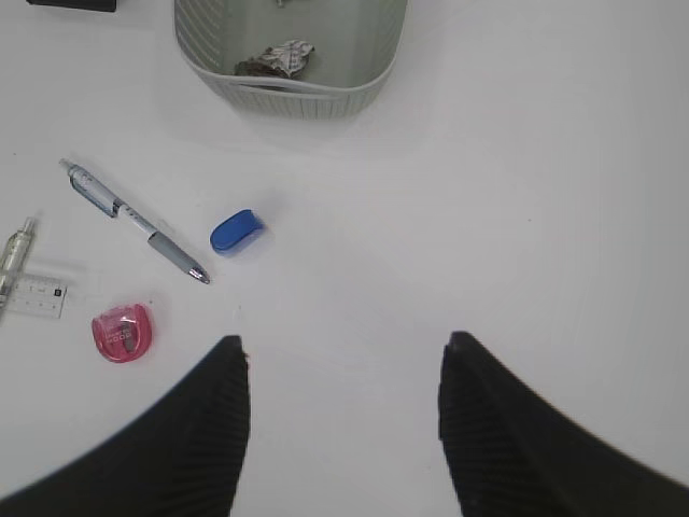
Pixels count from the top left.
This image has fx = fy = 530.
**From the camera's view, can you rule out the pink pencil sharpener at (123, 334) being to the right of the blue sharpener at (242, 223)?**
yes

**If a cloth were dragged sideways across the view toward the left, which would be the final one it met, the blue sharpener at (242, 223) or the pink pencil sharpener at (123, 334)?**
the pink pencil sharpener

